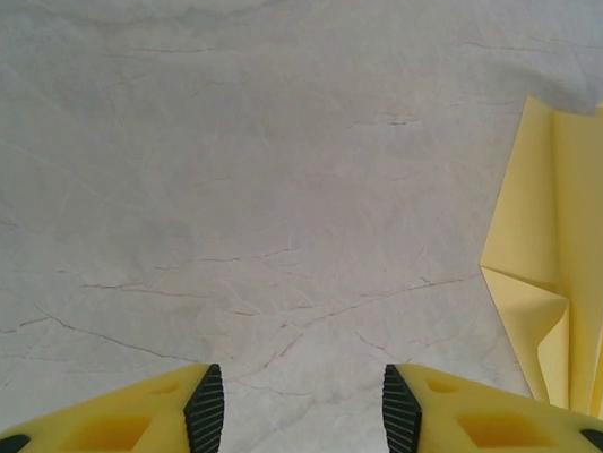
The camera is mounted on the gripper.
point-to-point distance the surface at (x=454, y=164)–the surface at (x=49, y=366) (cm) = 20
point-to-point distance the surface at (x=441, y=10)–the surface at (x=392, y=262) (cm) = 13
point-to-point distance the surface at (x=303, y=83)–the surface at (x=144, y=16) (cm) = 7
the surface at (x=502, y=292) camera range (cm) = 23
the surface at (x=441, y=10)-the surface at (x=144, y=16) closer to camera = surface at (x=144, y=16)
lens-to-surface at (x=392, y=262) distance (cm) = 21
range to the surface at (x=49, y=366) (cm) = 17
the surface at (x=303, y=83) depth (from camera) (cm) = 20
